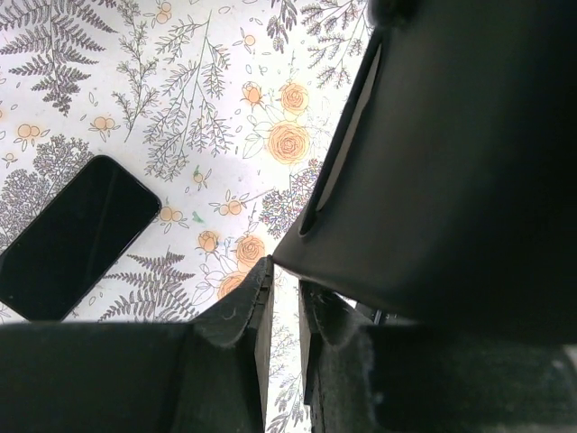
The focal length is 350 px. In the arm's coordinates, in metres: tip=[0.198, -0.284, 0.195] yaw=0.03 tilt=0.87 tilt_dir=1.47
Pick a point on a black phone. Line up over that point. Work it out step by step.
Black phone: pixel (77, 238)
Spot straight below the gripper: (257, 238)
Error right in the image ≈ -0.152 m
Error up in the image ≈ 0.001 m
Image right, in the arm's axes = (cos(yaw), sin(yaw)) = (cos(0.03), sin(0.03)) = (1.000, 0.030)
Image up, in the arm's axes = (-sin(yaw), cos(yaw)) = (-0.030, 1.000)
Move = error right · image right + error up · image up = -0.152 · (1.000, 0.030) + 0.001 · (-0.030, 1.000) = (-0.152, -0.004) m
New position = tip + move = (0.198, -0.284) + (-0.152, -0.004) = (0.046, -0.288) m
Distance to move = √((-0.152)² + (-0.004)²) = 0.152 m
Already lined up (within 0.02 m)? 0.152 ≥ 0.02, so no
